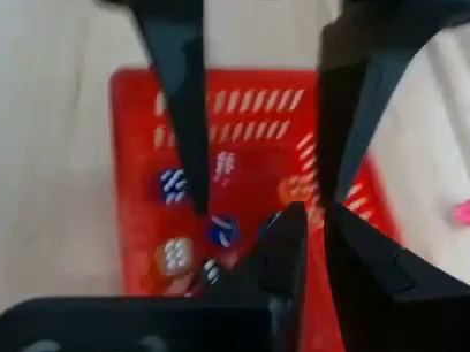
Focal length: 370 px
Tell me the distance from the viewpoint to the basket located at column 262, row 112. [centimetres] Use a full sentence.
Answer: The depth of the basket located at column 262, row 112 is 20.5cm.
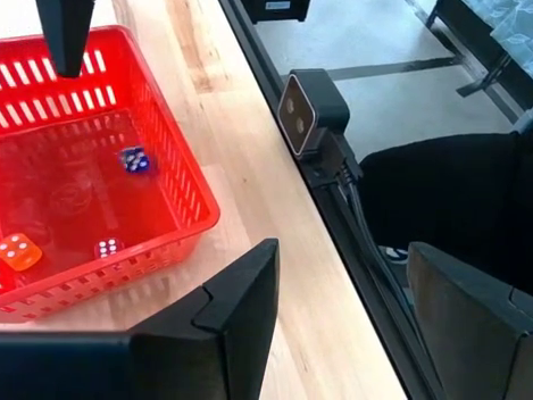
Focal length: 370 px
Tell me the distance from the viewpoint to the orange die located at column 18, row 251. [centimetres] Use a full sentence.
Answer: The depth of the orange die located at column 18, row 251 is 18.5cm.
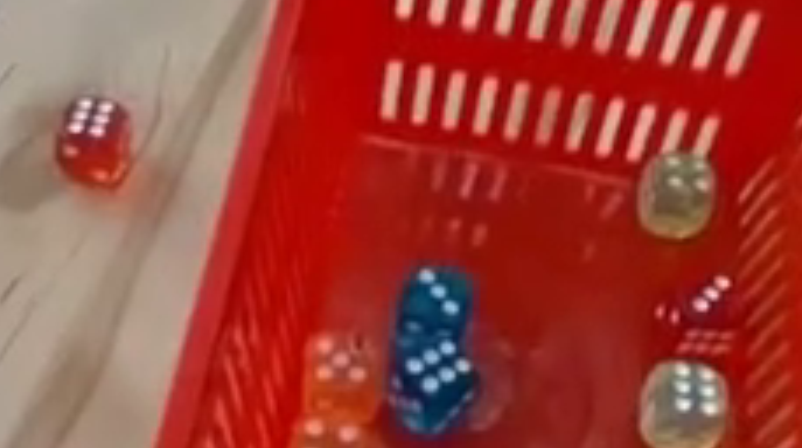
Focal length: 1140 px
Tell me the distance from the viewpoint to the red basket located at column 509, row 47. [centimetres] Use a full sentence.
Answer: The depth of the red basket located at column 509, row 47 is 24.3cm.
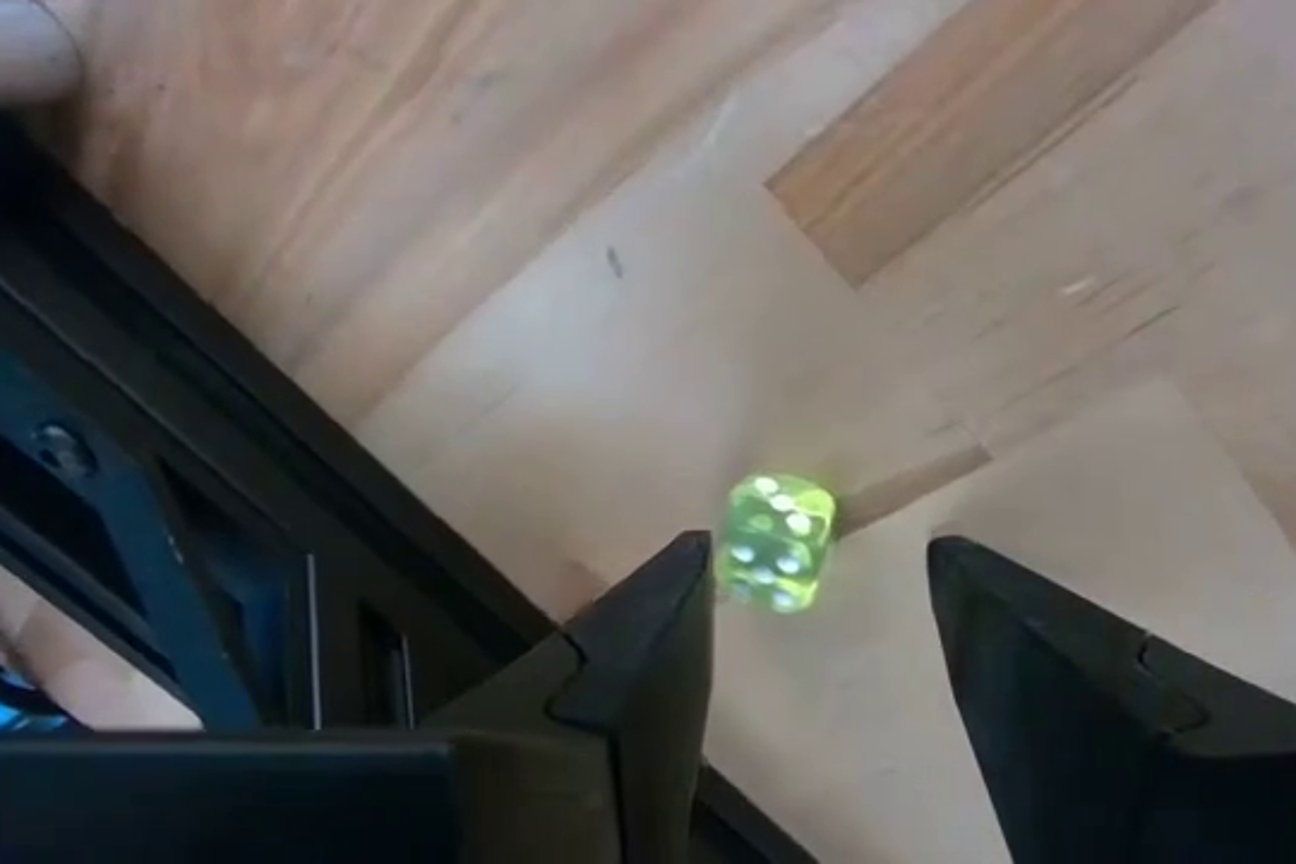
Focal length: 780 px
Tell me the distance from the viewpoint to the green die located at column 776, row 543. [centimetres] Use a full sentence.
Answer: The depth of the green die located at column 776, row 543 is 10.5cm.
